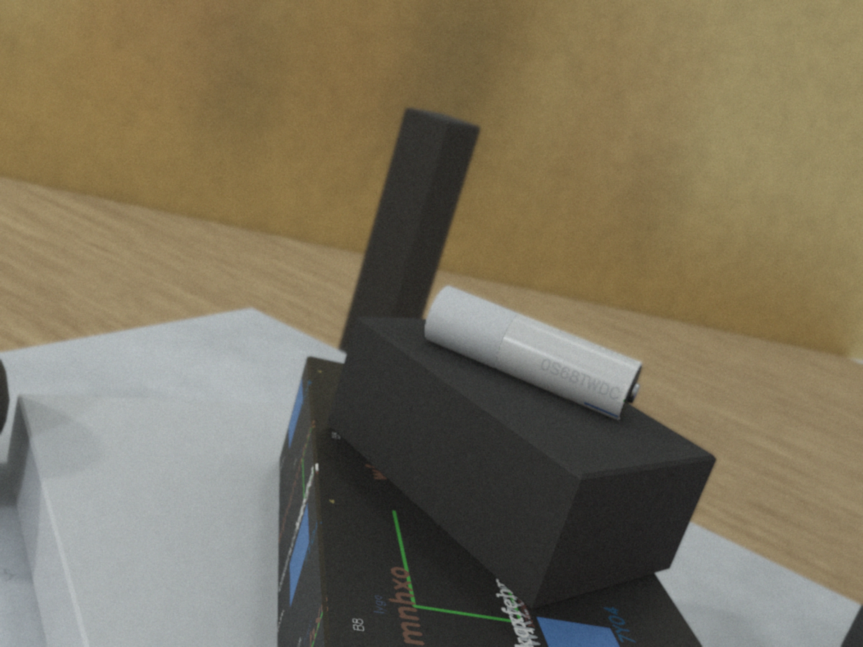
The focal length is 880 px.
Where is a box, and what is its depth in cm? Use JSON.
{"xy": [517, 464], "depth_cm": 17.8}
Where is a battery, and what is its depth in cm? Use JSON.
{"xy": [533, 351], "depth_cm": 20.1}
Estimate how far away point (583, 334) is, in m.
3.205
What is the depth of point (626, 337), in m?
3.351
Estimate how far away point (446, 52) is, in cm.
318.1
